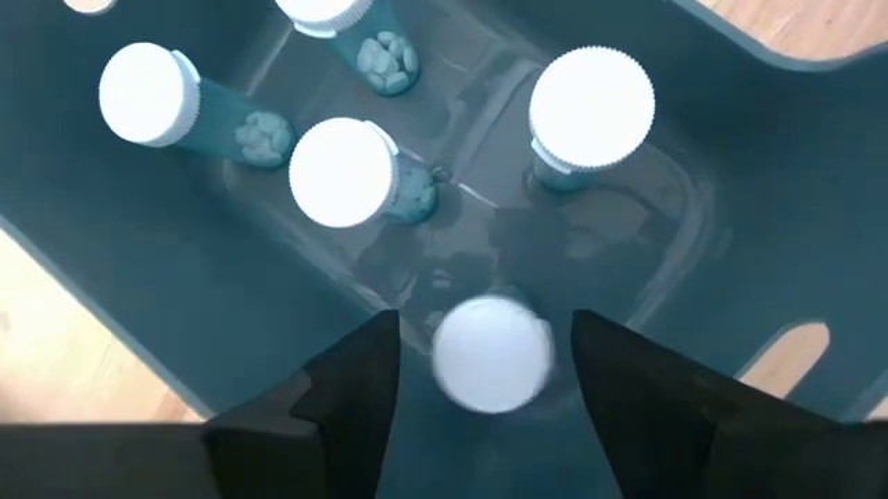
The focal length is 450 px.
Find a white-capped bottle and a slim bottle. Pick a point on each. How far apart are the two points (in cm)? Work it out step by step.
White-capped bottle: pixel (593, 90), depth ~ 9.9 cm
Slim bottle: pixel (168, 108), depth ~ 11.6 cm
Offset in the image plane ~ 10.5 cm
Depth offset = 11.6 - 9.9 = 1.7 cm
Total distance = sqrt(offset in the image plane**2 + depth offset**2) = sqrt(10.5**2 + 1.7**2) = 10.6 cm
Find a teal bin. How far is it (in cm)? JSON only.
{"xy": [716, 243], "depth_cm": 14.8}
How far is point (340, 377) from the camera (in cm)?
7.1
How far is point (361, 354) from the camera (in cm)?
8.0
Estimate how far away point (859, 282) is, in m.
0.087
